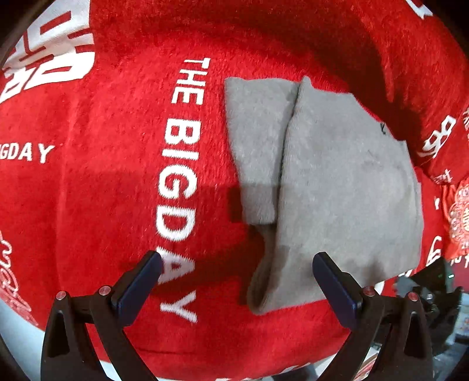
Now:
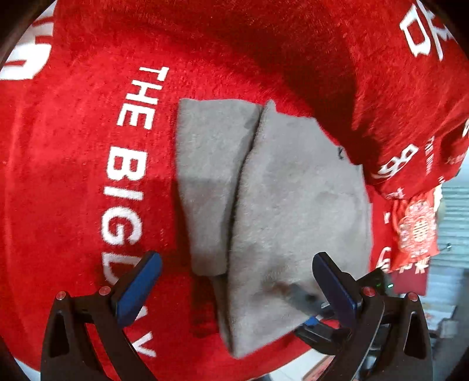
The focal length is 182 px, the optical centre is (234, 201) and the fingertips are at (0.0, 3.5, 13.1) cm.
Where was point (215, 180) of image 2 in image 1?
[263, 139]
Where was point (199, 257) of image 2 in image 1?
[250, 206]
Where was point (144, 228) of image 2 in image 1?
[199, 183]
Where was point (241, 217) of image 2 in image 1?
[290, 169]
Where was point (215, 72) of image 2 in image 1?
[252, 58]
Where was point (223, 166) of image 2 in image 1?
[270, 128]
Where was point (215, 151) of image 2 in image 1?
[260, 117]
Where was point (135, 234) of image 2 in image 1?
[190, 188]
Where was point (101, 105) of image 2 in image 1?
[155, 89]
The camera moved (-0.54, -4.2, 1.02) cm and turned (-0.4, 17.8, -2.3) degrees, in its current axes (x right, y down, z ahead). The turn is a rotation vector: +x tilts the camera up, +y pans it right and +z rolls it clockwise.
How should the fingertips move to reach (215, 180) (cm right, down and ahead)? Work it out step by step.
Match in image 1: (263, 139)
Lens distortion: too large to triangulate
Depth ~ 16.1 cm
Right of the camera = (x - centre x) * depth / focal length = (215 - 234) * 16.1 / 182 = -1.7 cm
Down from the camera = (y - centre y) * depth / focal length = (180 - 201) * 16.1 / 182 = -1.9 cm
Offset = (right, down, depth) - fingertips = (-1.7, -1.9, 16.1) - (0.0, 3.5, 13.1) = (-1.7, -5.4, 3.0) cm
Between the fingers? no
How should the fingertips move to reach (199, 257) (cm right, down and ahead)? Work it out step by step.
Match in image 1: (250, 206)
Lens distortion: small
Without the rotation = (250, 206) rotated by (0.4, -17.8, 2.3) degrees = (193, 204)
Disparity in y = 204 - 257 = -53 px
Pixels from centre = 204 - 201 = 3 px
Depth = (focal length * move down - pixels from centre * move ahead) / disparity = (182 * (-4.2) - 3 * 1.02) / (-53) = (-764.4 - 3.06) / (-53) = -767.46 / (-53) = 14.5 cm
Right of the camera ~ -3.0 cm
Down from the camera ~ 4.8 cm
Offset = (right, down, depth) - fingertips = (-3.0, 4.8, 14.5) - (0.0, 3.5, 13.1) = (-3.0, 1.3, 1.4) cm
Between the fingers? maybe
